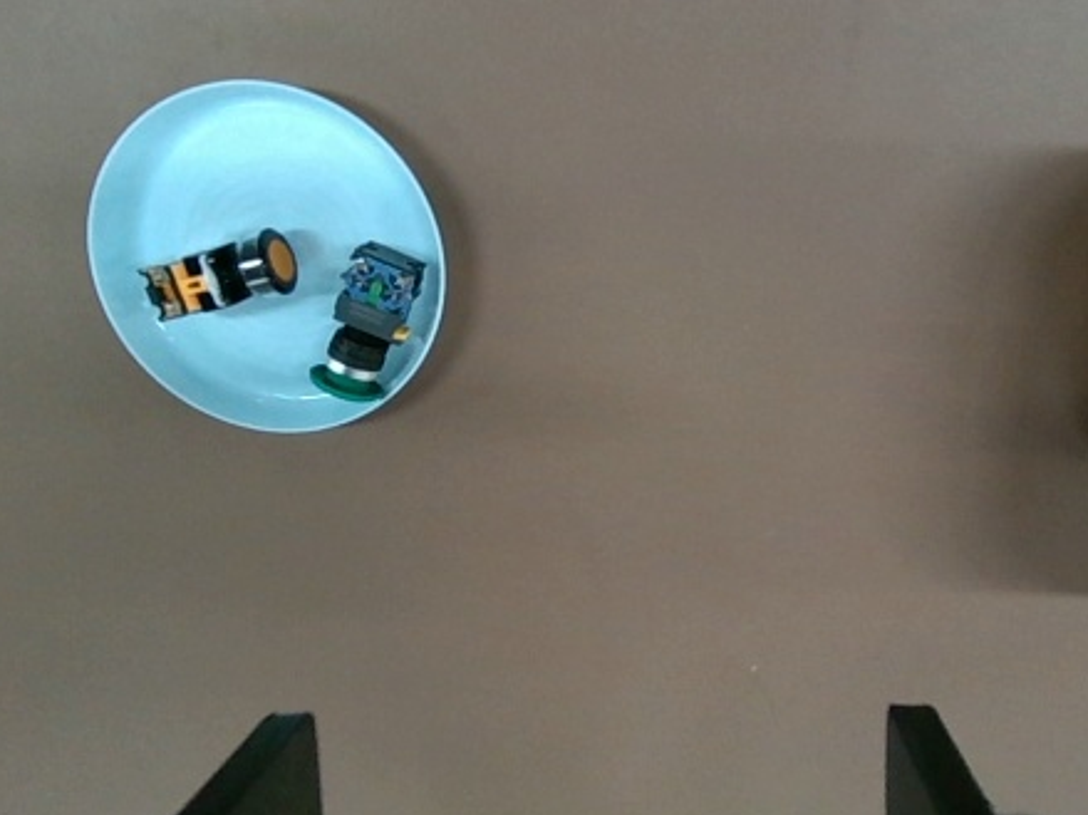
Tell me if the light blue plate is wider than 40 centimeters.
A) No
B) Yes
A)
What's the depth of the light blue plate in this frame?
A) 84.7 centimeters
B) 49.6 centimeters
B)
